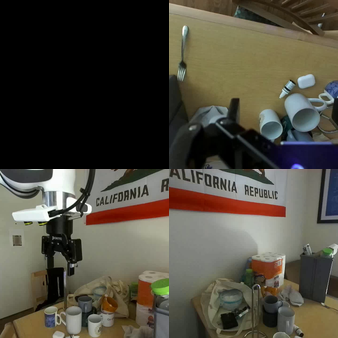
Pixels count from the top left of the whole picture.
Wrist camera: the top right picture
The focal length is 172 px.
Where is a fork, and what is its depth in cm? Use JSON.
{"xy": [183, 49], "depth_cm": 51.0}
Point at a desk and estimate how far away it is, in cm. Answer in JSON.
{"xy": [233, 61], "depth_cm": 54.6}
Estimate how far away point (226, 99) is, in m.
0.612
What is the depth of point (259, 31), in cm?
51.6
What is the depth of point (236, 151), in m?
0.095
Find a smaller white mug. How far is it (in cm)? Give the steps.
Pixel: (268, 117)
Edge pixels: (262, 110), (276, 138)
Span in pixels = √((276 - 262)² + (138 - 110)²) = 31 px
Actual span ≈ 10.6 cm
Distance from the camera = focal length × actual span / span in pixels = 172 × 10.6 / 31 = 58.8 cm
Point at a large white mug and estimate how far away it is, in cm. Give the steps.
Pixel: (297, 106)
Edge pixels: (285, 108), (319, 117)
Span in pixels = √((319 - 285)² + (117 - 108)²) = 35 px
Actual span ≈ 10.9 cm
Distance from the camera = focal length × actual span / span in pixels = 172 × 10.9 / 35 = 53.6 cm
